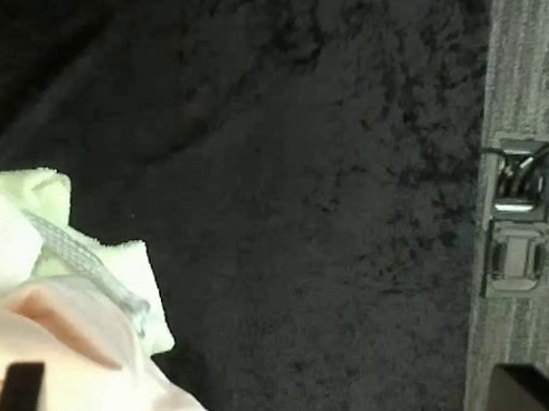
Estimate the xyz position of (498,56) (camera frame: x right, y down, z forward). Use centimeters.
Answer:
(41.0, -27.8, 170.2)

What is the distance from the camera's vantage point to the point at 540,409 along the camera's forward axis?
14.9cm

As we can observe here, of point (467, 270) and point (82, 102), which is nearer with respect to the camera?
point (82, 102)

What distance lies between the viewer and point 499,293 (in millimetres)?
1779

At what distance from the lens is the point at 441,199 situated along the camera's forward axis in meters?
0.593

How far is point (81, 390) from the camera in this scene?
0.334 meters

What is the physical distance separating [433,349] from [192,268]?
190mm

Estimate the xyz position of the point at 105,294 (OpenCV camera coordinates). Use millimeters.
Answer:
(-93, 49, 447)

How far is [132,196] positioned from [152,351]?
98 mm

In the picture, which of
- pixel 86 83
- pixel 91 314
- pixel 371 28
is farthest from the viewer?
pixel 371 28

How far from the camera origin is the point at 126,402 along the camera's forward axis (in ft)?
1.141

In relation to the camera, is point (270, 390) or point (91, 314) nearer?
point (91, 314)

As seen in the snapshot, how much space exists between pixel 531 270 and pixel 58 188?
58.18 inches

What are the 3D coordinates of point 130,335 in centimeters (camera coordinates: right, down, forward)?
(-6.9, 6.3, 38.7)

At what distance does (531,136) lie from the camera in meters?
1.757

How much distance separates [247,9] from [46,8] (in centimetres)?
12.4

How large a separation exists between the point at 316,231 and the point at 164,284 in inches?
4.27

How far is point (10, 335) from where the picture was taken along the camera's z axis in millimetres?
342

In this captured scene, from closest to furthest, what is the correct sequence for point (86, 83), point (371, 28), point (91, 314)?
point (91, 314) → point (86, 83) → point (371, 28)

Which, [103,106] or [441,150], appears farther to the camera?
[441,150]

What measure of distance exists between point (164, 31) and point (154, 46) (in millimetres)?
11

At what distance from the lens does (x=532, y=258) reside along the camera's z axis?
1.799 m

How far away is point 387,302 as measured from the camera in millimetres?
586
